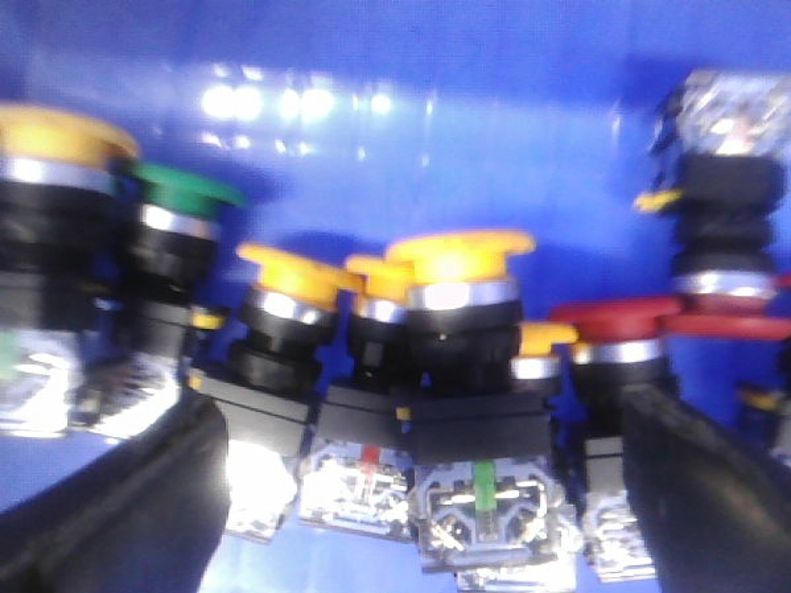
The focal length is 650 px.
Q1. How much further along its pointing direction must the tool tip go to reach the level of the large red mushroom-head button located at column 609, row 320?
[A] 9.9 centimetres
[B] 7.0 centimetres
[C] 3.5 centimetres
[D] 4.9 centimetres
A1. B

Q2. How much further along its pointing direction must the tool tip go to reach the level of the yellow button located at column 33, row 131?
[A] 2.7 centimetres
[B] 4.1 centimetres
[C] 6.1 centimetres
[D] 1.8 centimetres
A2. C

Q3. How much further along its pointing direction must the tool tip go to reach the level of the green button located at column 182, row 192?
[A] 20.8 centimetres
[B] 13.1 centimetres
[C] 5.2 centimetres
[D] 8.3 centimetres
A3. D

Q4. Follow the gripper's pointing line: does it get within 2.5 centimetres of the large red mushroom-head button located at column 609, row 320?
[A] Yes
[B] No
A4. B

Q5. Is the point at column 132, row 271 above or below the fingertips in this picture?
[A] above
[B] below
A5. A

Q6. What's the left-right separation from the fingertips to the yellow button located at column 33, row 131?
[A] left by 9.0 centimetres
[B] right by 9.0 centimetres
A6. A

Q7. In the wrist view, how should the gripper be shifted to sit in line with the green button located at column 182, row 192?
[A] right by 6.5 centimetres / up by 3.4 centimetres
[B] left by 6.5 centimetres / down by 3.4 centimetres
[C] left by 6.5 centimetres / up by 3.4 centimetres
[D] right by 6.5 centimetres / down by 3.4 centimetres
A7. C

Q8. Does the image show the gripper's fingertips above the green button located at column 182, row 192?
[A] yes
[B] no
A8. B

